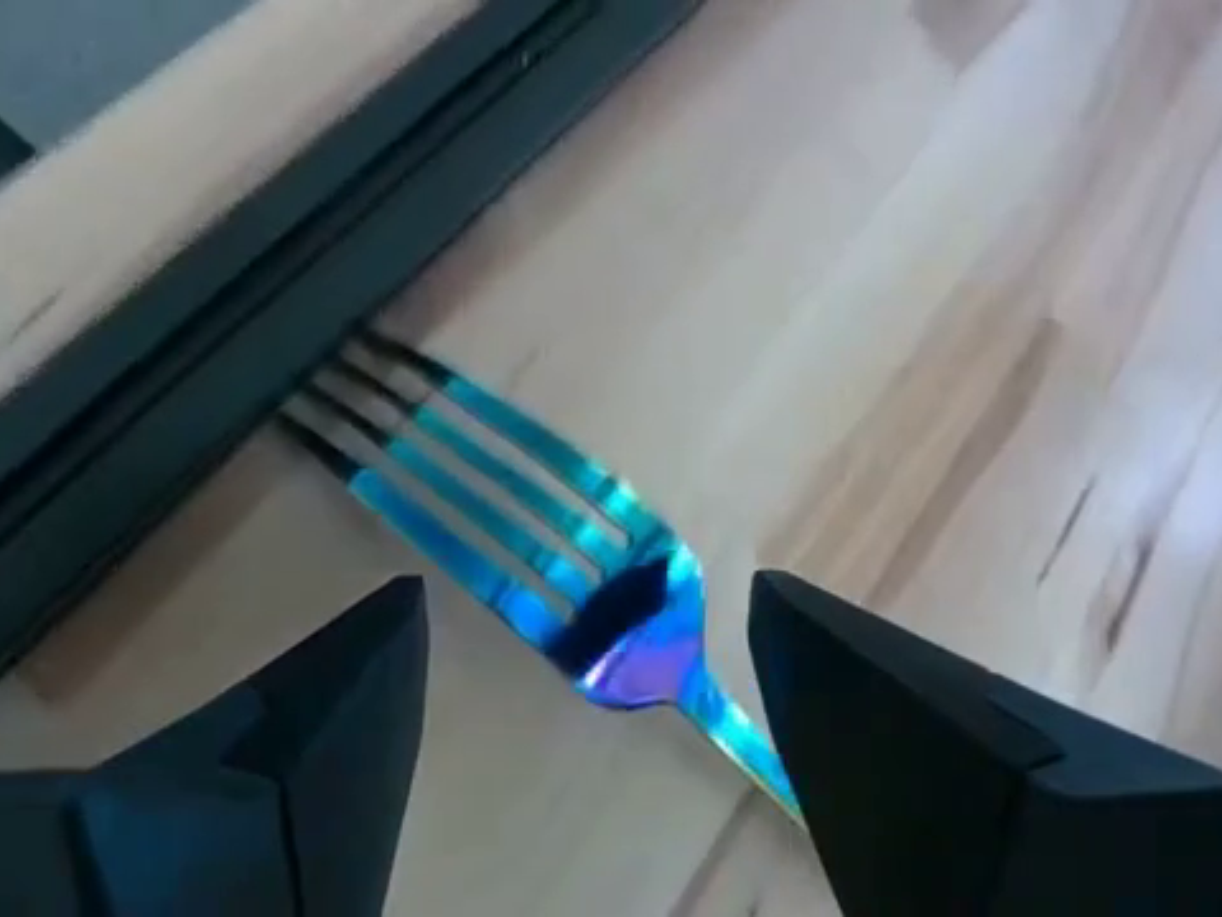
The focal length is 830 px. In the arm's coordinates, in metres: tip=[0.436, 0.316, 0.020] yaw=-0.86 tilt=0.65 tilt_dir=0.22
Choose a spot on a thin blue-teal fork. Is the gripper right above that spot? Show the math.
Thin blue-teal fork: at (530, 538)
Going straight down, the gripper lands at: (588, 612)
Offset right in the picture ≈ -0.009 m
Offset up in the picture ≈ 0.009 m
Picture right, in the arm's axes = (cos(yaw), sin(yaw)) = (cos(-0.86), sin(-0.86)) = (0.652, -0.758)
Picture up, in the arm's axes = (-sin(yaw), cos(yaw)) = (0.758, 0.652)
Move = offset right · picture right + offset up · picture up = -0.009 · (0.652, -0.758) + 0.009 · (0.758, 0.652) = (0.001, 0.013) m
New position = tip + move = (0.436, 0.316) + (0.001, 0.013) = (0.437, 0.329) m
Length of the move = √(0.001² + 0.013²) = 0.013 m
Lined up (within 0.02 m)? 0.013 < 0.02, so yes
